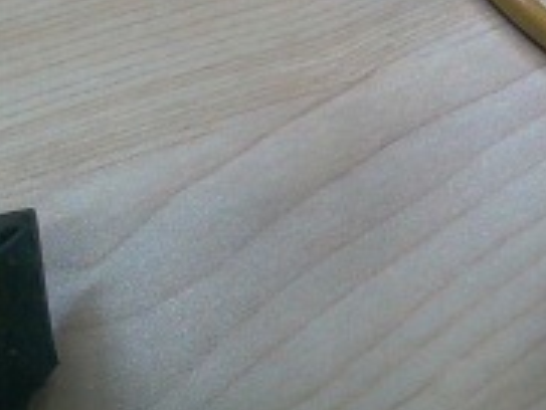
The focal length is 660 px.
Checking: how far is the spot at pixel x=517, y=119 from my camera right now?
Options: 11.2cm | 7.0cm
11.2cm
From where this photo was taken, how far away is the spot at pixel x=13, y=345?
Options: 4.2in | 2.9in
2.9in
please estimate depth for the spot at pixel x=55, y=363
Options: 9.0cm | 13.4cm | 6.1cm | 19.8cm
9.0cm
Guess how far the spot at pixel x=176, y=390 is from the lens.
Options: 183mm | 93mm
93mm
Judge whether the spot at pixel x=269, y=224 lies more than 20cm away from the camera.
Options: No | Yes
No
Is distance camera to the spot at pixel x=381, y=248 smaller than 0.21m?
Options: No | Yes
Yes
